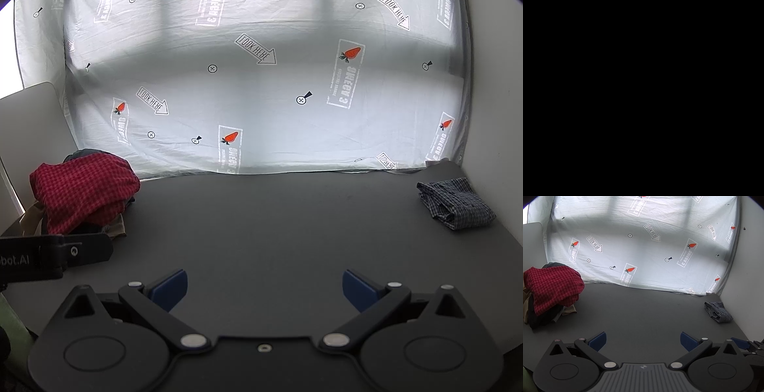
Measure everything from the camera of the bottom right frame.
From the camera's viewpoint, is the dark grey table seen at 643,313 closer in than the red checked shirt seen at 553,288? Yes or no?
no

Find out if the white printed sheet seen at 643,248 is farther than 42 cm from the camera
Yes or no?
yes

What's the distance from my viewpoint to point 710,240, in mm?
660 mm

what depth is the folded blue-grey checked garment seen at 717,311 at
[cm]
73.0 cm

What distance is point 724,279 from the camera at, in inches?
36.0 in

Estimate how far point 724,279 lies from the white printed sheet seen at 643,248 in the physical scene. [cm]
87.5 cm

